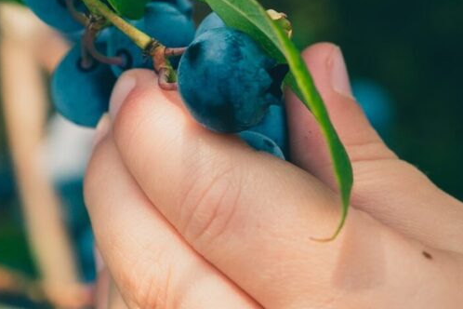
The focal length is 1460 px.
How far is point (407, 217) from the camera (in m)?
0.206
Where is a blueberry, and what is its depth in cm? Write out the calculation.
Location: (227, 80)
Edge pixels: (205, 33), (249, 128)
Size in pixels = sqrt((249 - 205)^2 + (128 - 33)^2) = 105 px
Physical size: about 1.3 cm
Depth = focal length * physical size / size in pixels = 1460 * 1.3 / 105 = 18.1 cm
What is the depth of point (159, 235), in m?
0.205
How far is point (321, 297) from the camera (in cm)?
19.5
